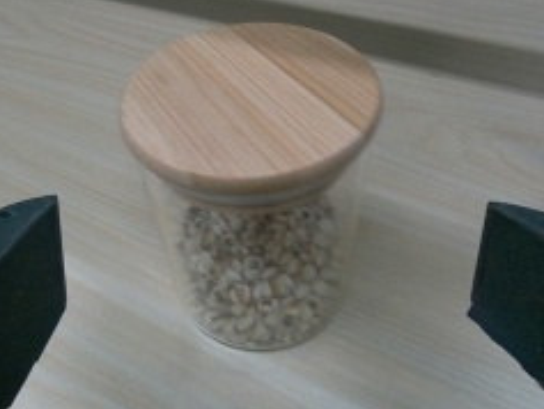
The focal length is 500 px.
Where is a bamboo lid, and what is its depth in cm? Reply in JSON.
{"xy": [251, 104], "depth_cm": 12.2}
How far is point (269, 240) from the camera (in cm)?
12.3
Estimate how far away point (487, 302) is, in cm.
8.9
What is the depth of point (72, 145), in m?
0.25
